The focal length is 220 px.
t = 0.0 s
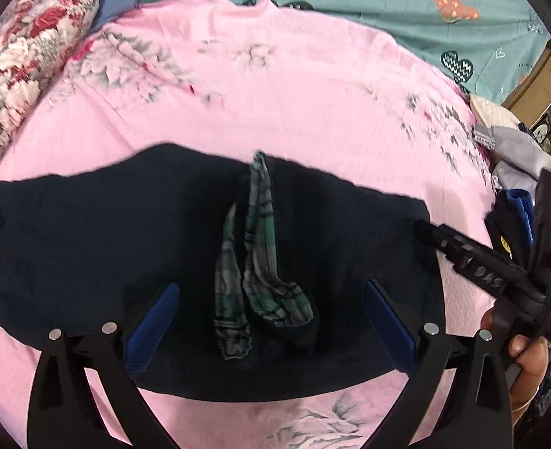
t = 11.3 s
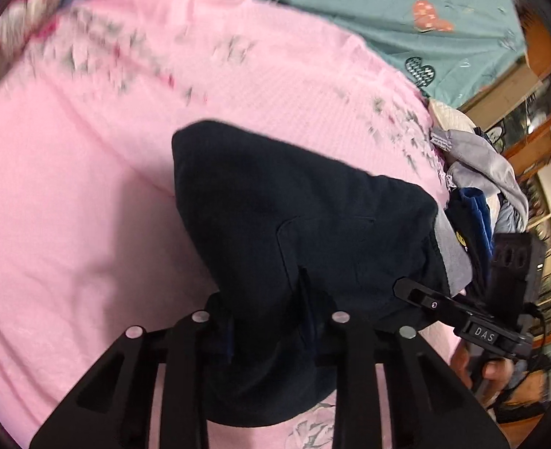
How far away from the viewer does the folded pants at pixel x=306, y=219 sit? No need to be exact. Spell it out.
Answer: thirteen centimetres
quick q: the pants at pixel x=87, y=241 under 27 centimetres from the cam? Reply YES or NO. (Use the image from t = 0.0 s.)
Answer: YES
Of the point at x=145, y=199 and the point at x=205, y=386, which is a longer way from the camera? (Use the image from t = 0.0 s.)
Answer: the point at x=145, y=199
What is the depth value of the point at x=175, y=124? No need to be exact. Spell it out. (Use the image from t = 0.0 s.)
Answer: nineteen centimetres
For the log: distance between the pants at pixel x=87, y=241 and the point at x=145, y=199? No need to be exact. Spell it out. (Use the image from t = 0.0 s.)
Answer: six centimetres
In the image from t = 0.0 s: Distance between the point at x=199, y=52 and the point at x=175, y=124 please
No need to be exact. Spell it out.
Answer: thirteen centimetres
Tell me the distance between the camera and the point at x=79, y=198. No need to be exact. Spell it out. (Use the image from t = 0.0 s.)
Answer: thirteen centimetres
